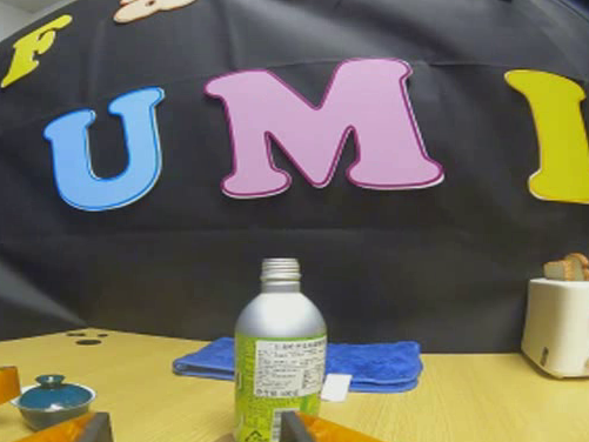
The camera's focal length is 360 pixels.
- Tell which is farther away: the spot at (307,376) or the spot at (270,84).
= spot at (270,84)
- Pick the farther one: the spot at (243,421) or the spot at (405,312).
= spot at (405,312)
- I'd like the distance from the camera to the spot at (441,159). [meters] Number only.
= 0.594
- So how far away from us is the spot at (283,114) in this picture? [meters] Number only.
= 0.627
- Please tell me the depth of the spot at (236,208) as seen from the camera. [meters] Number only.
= 0.647
